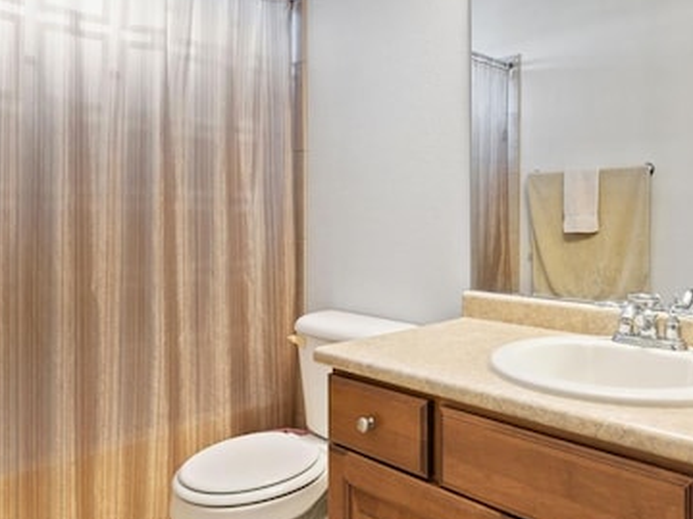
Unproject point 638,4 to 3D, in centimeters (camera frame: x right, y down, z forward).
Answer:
(70, -61, 117)

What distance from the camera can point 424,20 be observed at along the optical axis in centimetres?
166

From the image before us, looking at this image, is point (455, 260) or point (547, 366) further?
point (455, 260)

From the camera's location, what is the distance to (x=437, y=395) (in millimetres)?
1001

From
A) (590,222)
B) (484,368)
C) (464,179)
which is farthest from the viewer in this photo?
(464,179)

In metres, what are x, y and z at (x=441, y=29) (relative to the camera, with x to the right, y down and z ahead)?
(0.30, -0.72, 1.62)

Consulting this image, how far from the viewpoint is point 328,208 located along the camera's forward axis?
2.08 m

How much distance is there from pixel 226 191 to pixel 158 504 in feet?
3.58

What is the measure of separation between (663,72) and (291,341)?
4.82ft

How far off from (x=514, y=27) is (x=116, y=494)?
191 centimetres

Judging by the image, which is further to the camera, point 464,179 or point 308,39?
point 308,39

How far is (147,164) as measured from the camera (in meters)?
1.87

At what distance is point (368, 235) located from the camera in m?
1.91

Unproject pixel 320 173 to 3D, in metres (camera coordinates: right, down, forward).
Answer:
(-0.09, -0.34, 2.10)

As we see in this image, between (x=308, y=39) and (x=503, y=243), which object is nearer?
(x=503, y=243)

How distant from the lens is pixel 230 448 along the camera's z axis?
5.80ft

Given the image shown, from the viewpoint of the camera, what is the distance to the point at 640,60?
118 centimetres

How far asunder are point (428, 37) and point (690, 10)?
775 millimetres

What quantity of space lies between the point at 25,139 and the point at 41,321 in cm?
54

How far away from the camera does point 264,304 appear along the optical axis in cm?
213

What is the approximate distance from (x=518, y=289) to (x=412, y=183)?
50cm

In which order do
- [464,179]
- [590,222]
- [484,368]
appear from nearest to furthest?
[484,368]
[590,222]
[464,179]

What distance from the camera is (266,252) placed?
2.12m
